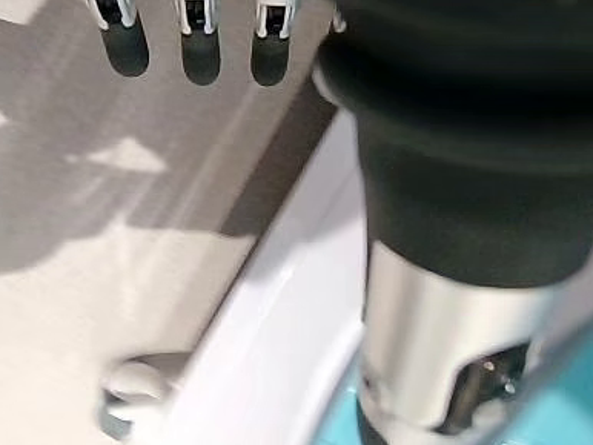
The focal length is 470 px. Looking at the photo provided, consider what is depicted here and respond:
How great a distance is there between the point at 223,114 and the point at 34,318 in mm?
403

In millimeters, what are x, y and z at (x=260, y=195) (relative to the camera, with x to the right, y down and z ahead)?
(-58, -43, 739)

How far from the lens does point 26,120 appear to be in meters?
0.56

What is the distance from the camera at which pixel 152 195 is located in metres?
0.66

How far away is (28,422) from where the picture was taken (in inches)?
27.16

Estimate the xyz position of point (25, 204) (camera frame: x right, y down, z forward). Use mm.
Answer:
(-363, -24, 589)

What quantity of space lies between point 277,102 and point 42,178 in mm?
352

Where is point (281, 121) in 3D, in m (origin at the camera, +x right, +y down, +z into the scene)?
(-0.024, -0.154, 0.718)

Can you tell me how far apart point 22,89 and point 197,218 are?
0.968 ft

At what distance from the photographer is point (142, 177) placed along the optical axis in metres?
0.65

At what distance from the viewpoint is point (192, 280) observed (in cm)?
73.6

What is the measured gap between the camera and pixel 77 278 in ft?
2.14

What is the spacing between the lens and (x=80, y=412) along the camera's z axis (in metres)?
0.72

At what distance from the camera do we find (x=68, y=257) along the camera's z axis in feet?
2.09

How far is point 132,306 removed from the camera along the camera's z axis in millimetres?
704

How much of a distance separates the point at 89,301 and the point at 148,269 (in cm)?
9.7

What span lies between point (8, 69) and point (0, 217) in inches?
7.49

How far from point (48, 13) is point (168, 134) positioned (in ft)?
0.69
